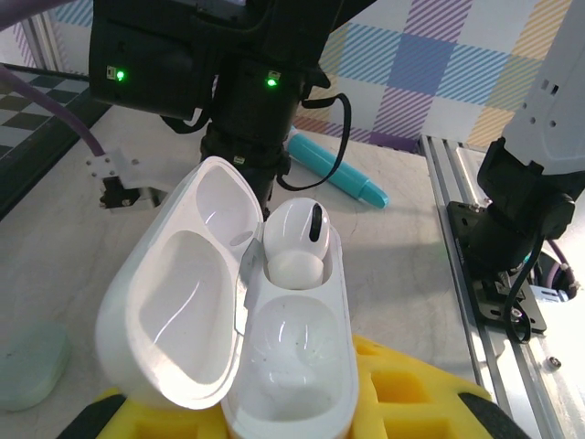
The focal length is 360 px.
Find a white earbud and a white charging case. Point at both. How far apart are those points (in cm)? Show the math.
White earbud: at (297, 228), depth ≈ 7.8 cm
White charging case: at (175, 345), depth ≈ 5.3 cm
Offset across the image ≈ 2.5 cm
Depth offset = 7.8 - 5.3 = 2.5 cm
Total distance = √(offset across the image² + depth offset²) = √(2.5² + 2.5²) = 3.5 cm
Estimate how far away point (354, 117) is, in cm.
67.3
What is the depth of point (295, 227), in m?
0.08
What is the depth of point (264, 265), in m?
0.08
